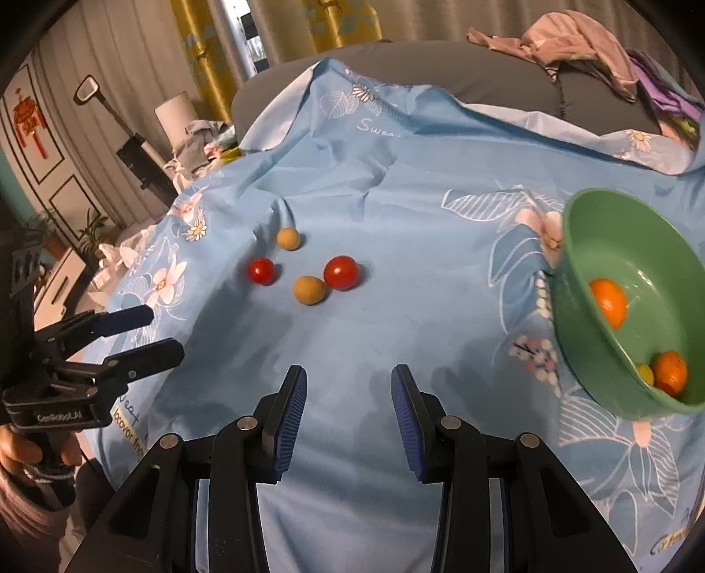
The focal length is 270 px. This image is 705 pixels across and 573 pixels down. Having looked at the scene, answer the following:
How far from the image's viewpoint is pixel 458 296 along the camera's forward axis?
214mm

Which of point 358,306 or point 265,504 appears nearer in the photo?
point 265,504

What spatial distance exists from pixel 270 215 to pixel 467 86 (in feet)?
1.44

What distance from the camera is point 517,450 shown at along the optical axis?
61 millimetres

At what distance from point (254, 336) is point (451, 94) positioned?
0.52 metres

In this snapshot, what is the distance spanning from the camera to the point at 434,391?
0.570 ft

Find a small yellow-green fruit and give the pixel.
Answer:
(646,373)

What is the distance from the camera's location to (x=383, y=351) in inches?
8.01

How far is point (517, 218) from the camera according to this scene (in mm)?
219

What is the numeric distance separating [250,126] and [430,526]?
765 mm

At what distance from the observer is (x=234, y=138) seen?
601 mm

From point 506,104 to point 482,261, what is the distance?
1.290 ft

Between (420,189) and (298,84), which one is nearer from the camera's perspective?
(420,189)

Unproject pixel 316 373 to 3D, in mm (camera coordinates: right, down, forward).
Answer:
(-27, 55, 204)

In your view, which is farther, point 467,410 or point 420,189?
point 420,189

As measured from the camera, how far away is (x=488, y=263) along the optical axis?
0.719 ft

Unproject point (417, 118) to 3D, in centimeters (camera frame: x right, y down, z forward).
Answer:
(12.2, -33.7, 40.6)

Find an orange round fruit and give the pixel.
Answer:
(609,302)

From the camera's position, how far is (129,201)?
1404 millimetres
